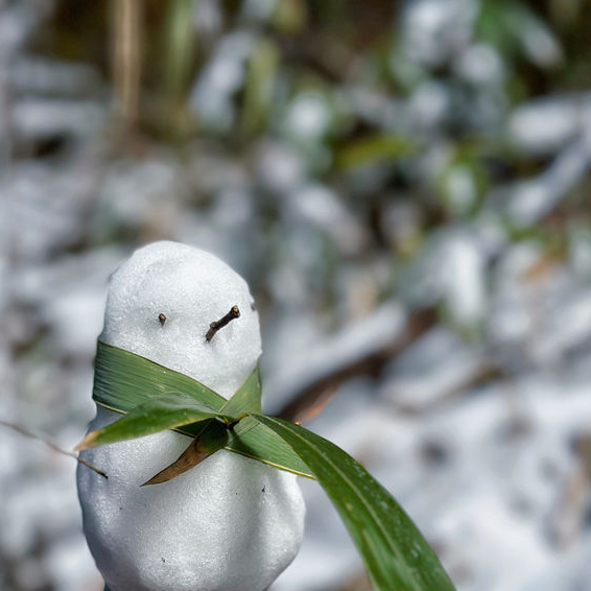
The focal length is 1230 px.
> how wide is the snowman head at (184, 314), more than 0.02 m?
yes
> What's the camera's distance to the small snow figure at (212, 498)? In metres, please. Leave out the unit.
0.321
